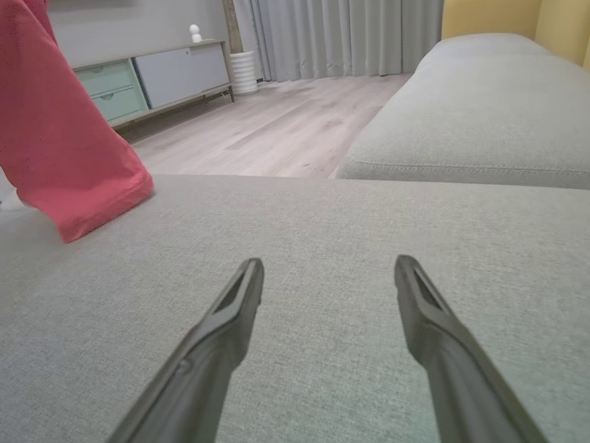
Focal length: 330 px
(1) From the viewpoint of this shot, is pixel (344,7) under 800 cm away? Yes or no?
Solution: yes
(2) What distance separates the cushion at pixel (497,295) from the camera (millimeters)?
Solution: It's roughly 183 mm from the lens.
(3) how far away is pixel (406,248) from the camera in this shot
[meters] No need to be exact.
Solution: The depth is 0.24 m.
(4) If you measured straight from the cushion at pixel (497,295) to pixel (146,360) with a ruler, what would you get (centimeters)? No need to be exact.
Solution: Just about 21 cm.
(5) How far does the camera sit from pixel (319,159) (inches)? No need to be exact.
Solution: The depth is 61 in.
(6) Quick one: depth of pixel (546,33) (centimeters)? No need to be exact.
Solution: 168 cm, roughly.
